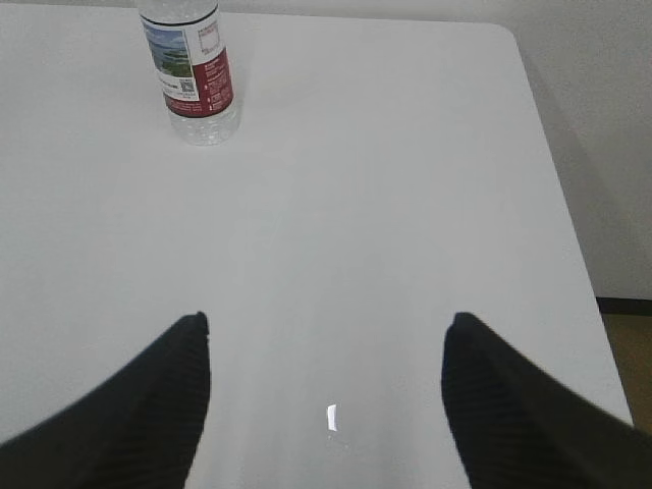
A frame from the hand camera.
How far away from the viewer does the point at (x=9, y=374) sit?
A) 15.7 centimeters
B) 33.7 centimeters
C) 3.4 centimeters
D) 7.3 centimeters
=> B)
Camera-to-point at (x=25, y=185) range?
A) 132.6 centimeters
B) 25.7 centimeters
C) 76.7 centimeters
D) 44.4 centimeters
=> D)
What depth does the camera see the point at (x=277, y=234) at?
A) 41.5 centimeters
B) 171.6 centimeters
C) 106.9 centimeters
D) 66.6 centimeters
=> A)
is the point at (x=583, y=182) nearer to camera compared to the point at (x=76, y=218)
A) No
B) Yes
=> A)
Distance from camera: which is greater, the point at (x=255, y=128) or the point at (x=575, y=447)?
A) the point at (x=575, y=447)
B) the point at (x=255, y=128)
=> B)
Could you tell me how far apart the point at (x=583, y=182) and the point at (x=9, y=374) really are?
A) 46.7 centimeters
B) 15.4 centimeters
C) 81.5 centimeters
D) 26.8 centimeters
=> C)
